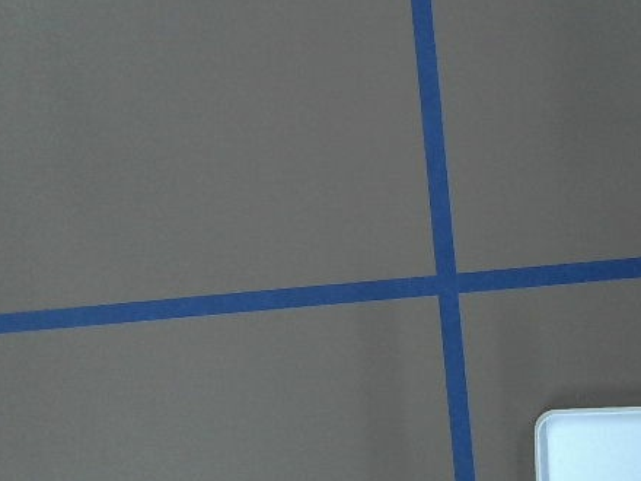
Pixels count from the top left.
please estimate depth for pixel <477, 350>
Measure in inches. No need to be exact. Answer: About 13 inches from the camera.
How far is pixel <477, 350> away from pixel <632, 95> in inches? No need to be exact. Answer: Roughly 6 inches in a straight line.
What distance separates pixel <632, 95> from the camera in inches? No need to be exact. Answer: Roughly 13 inches.
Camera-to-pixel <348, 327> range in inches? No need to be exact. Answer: About 13 inches from the camera.
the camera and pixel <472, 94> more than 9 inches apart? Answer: yes
